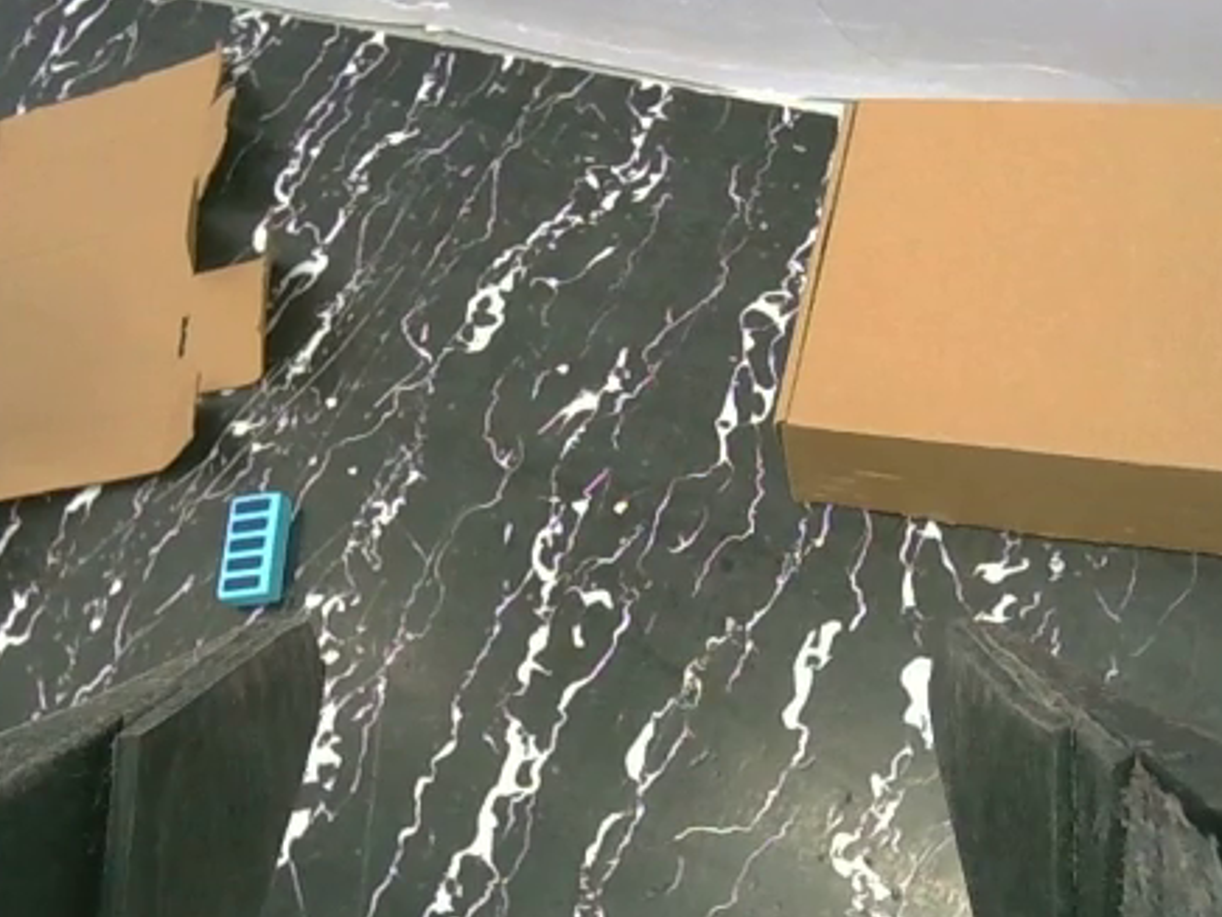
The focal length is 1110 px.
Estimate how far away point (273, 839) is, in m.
0.128
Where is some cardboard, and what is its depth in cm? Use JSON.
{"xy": [1164, 326], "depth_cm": 45.1}
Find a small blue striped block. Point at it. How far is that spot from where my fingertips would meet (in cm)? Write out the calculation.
Where the fingertips would meet: pixel (617, 636), depth ≈ 14.9 cm
Small blue striped block: pixel (256, 551), depth ≈ 57.2 cm
Forward = object depth − fingertip depth = 57.2 − 14.9 = 42.3 cm
Right of the fingertips ≈ -21.1 cm
Down from the fingertips ≈ 0.3 cm
Straight-line distance = √(forward² + right² + down²) = √(42.3² + (-21.1)² + 0.3²) = 47.3 cm
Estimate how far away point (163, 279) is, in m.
0.684
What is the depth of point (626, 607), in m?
0.524
